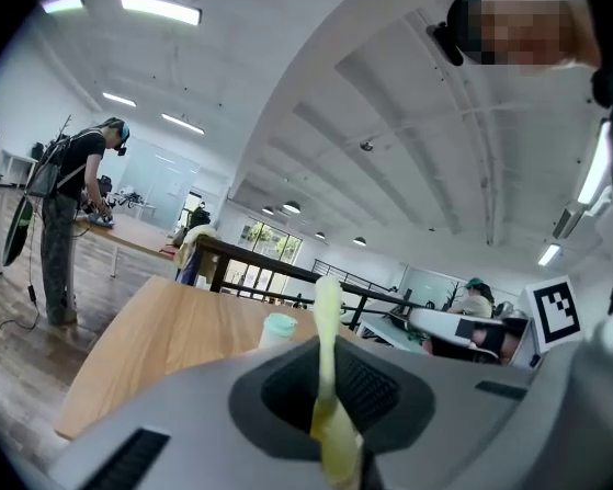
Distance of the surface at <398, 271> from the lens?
219.0in
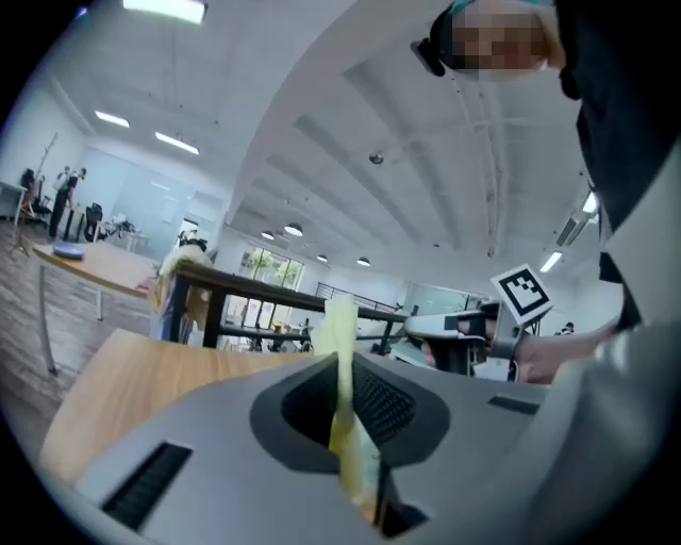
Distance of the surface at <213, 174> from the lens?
125.4in
